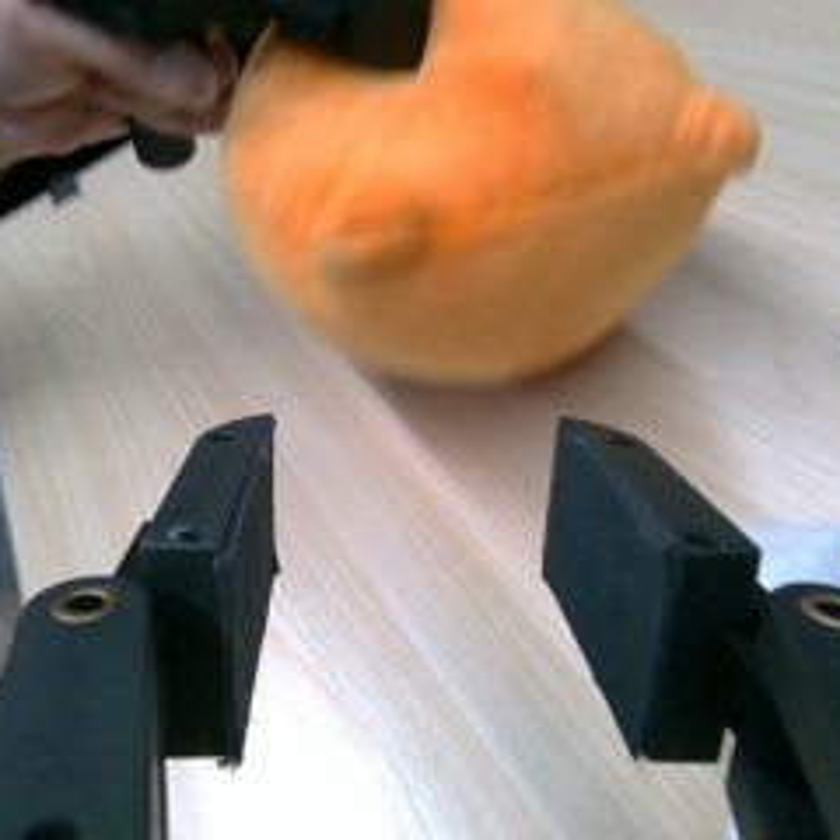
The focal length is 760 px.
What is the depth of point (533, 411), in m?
0.244
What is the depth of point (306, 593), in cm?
22.6
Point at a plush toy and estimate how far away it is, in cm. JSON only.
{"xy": [470, 197], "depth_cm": 17.4}
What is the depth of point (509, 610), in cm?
19.9
